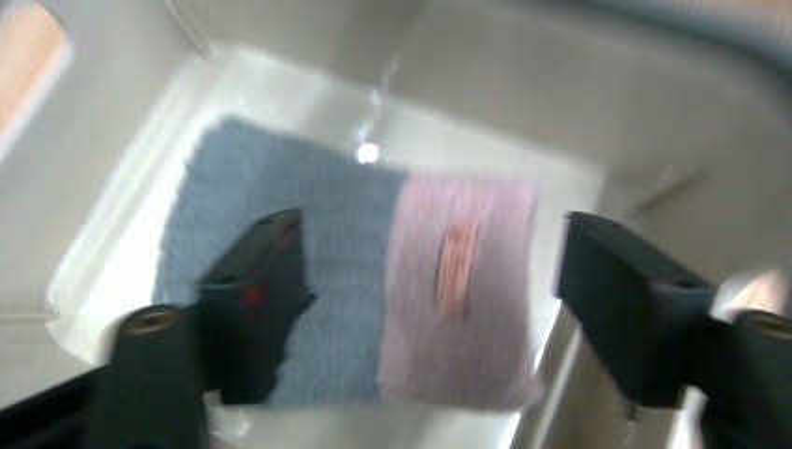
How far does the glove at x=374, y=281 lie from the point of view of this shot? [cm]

15.0

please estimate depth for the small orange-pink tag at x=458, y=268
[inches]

5.2

